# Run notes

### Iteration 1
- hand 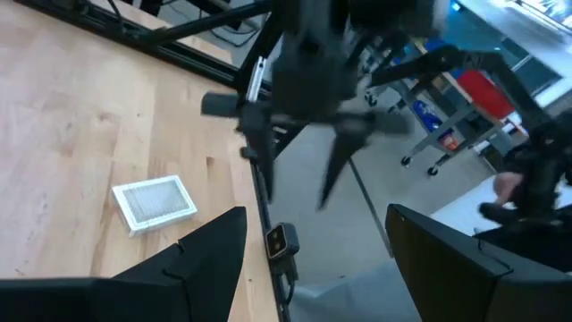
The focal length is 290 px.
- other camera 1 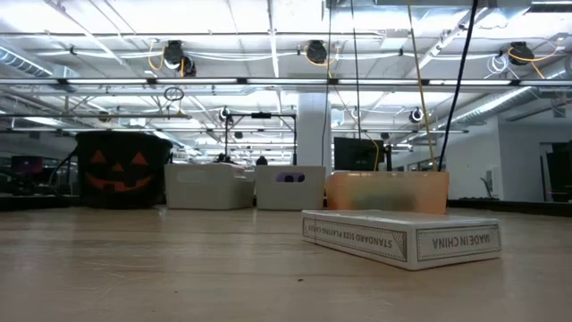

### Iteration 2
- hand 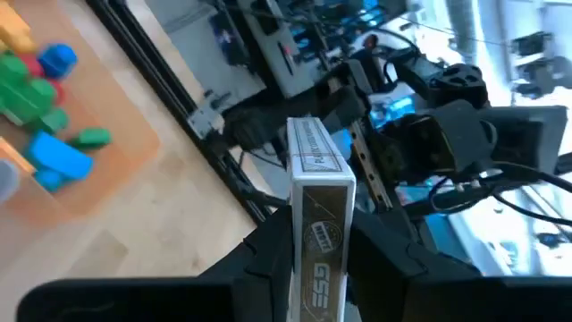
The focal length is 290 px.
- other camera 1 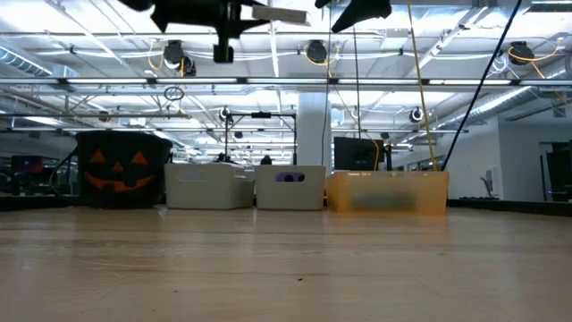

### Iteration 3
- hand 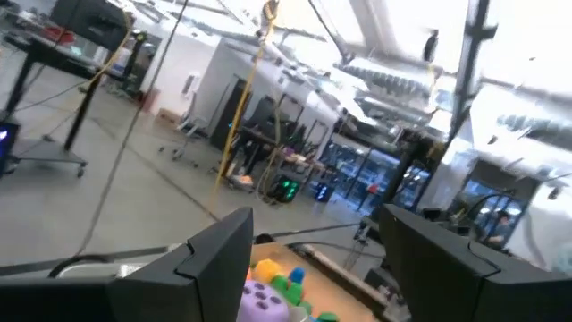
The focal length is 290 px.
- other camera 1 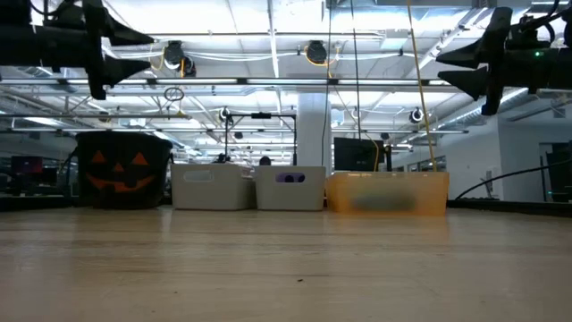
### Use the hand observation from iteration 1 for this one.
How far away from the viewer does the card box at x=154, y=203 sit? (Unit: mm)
The camera sees the card box at x=154, y=203 at a depth of 378 millimeters.

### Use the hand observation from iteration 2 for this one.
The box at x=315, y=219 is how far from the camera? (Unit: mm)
The z-distance from the camera to the box at x=315, y=219 is 88 millimeters.

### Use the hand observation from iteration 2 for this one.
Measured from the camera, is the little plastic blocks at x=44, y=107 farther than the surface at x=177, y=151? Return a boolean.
false

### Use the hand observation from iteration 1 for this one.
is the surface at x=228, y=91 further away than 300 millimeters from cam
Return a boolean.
true

